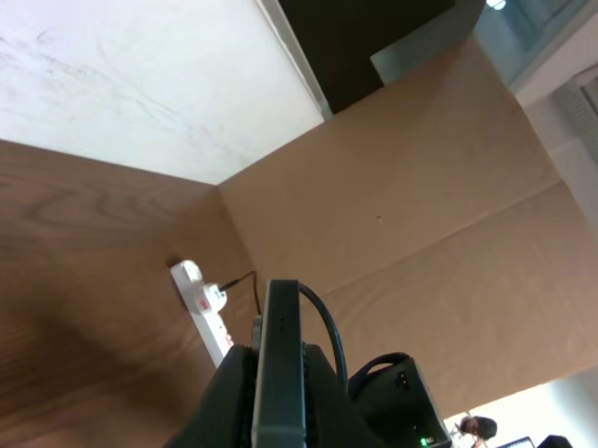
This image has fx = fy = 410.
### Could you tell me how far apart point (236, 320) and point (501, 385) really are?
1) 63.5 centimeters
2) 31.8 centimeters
1

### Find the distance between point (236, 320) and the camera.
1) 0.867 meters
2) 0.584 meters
1

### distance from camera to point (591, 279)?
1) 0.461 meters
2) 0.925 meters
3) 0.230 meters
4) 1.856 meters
2

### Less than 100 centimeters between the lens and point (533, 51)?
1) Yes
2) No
2

